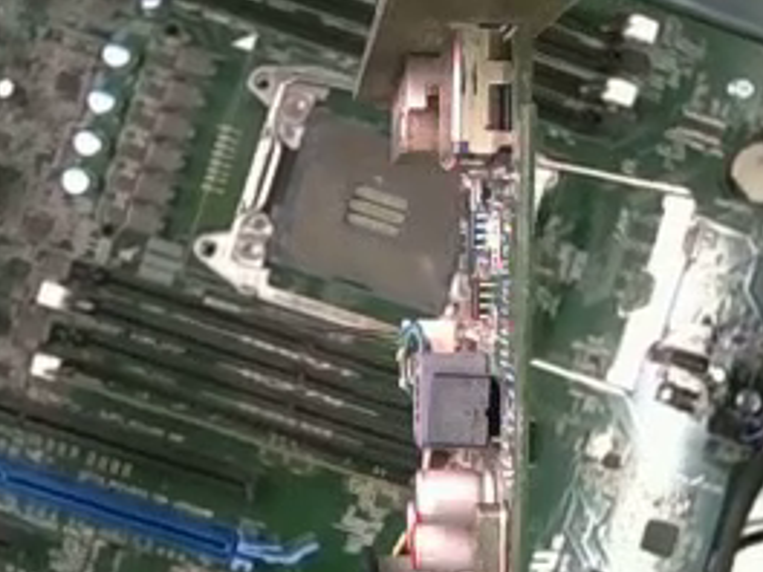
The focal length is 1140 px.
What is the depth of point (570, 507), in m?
0.370
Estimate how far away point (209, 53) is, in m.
0.359
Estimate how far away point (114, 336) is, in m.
0.360
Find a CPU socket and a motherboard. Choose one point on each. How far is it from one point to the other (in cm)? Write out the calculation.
CPU socket: pixel (333, 212), depth ≈ 36.2 cm
Motherboard: pixel (148, 278), depth ≈ 36.2 cm
Gap across the image ≈ 6.2 cm
Depth gap = 36.2 - 36.2 = 0.0 cm
Total distance = sqrt(gap across the image^2 + depth gap^2) = sqrt(6.2^2 + 0.0^2) = 6.2 cm
